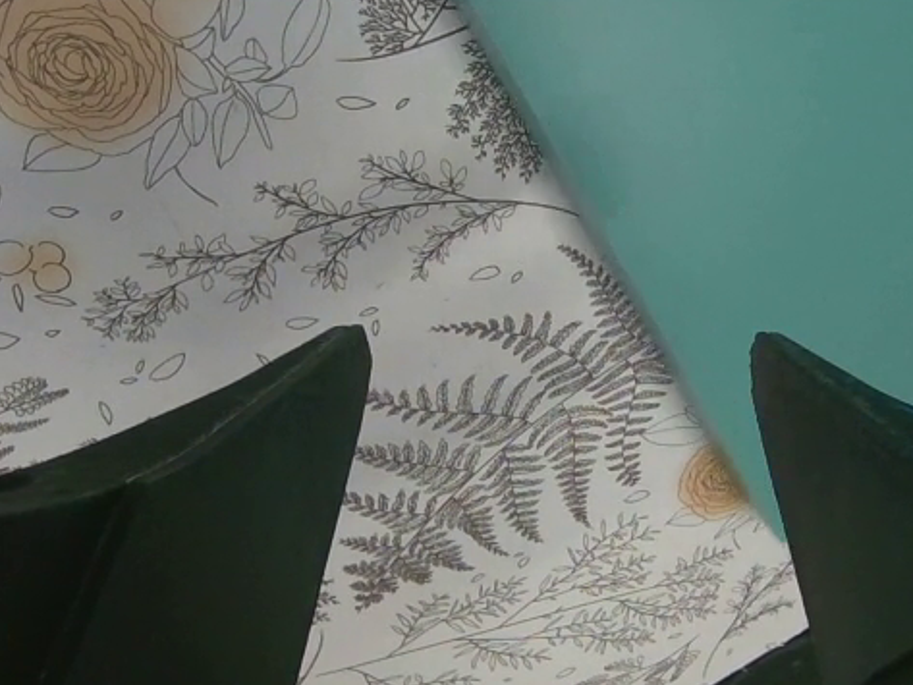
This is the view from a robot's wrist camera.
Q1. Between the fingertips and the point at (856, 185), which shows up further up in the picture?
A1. the point at (856, 185)

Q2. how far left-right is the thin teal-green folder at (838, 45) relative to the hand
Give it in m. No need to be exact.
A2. 0.08 meters to the right

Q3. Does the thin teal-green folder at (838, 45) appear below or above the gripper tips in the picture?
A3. above

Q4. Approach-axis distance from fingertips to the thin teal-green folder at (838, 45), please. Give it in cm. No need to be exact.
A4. about 10 centimeters

